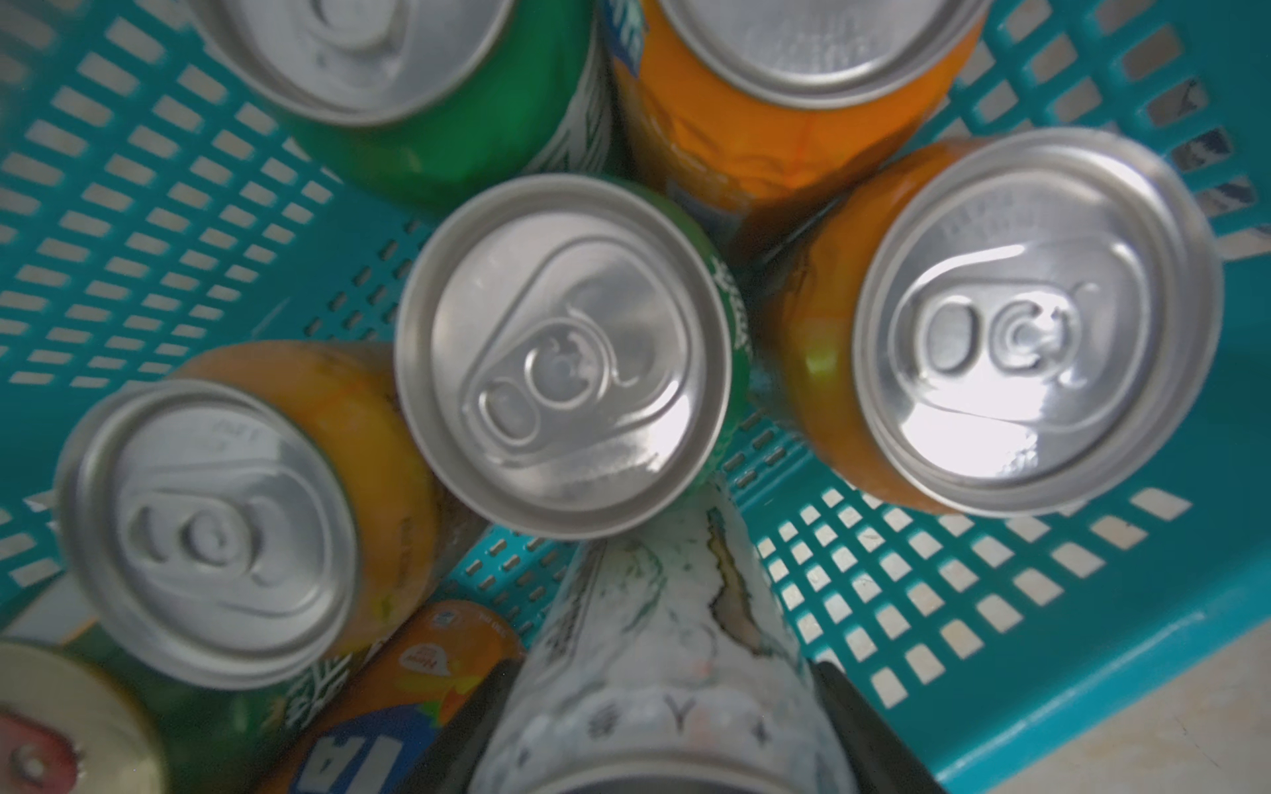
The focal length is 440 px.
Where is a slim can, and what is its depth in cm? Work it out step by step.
Location: (571, 349)
Edge pixels: (464, 206), (673, 499)
Span in pixels = sqrt((673 - 464)^2 + (499 - 206)^2) = 360 px
Actual span: about 5.1 cm
Distance = focal length * actual span / span in pixels = 440 * 5.1 / 360 = 6.2 cm
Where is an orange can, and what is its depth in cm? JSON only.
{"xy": [774, 94], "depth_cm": 6.1}
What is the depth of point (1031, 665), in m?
0.098
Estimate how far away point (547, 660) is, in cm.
6.7
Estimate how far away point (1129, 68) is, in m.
0.088
